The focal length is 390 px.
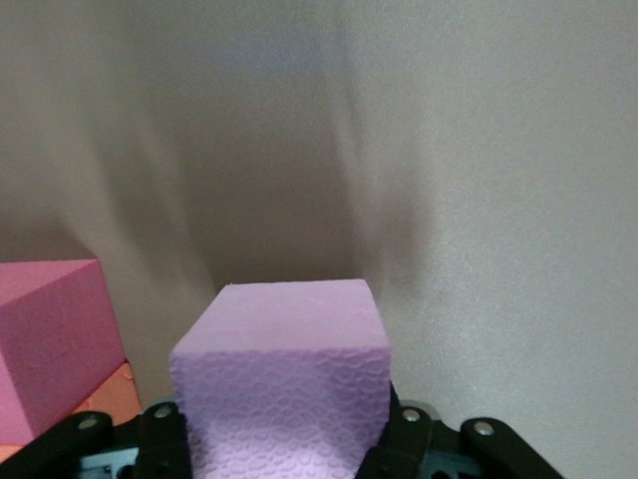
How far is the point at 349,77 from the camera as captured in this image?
0.501 ft

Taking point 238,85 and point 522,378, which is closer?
point 238,85

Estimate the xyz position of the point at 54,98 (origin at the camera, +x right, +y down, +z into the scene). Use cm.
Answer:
(-11.9, -6.5, 17.1)

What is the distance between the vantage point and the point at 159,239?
0.184m

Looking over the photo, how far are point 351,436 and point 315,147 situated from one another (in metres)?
0.110

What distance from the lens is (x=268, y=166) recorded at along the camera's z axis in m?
0.167

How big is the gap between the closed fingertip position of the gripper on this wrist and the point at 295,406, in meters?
0.063

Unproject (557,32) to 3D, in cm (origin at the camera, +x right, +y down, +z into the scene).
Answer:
(8.6, -7.7, 13.9)

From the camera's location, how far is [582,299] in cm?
16.6

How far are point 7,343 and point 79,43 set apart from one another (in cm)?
12.5

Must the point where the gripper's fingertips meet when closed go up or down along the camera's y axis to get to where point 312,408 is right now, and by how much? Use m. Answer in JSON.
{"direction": "up", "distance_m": 0.018}

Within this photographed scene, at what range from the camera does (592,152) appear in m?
0.149

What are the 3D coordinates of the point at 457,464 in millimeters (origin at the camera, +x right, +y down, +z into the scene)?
(36, 59, 102)

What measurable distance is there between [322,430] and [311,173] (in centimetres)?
10.1

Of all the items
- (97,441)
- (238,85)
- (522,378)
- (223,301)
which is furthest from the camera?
(522,378)

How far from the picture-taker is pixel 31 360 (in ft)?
0.510

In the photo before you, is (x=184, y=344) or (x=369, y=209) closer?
(x=184, y=344)

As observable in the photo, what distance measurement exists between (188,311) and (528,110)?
17.6cm

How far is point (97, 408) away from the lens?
187 millimetres

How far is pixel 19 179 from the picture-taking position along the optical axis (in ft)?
0.605

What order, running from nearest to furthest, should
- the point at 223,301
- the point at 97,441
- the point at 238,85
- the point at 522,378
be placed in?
the point at 97,441 < the point at 223,301 < the point at 238,85 < the point at 522,378

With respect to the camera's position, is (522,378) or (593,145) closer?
(593,145)

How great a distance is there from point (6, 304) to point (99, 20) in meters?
0.120

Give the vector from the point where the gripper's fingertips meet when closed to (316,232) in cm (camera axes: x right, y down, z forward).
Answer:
(0.8, -6.8, 0.8)

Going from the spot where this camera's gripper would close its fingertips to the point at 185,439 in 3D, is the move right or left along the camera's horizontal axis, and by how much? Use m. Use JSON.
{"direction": "left", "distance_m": 0.024}

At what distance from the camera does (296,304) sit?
13.1cm

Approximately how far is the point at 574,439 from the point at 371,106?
185mm
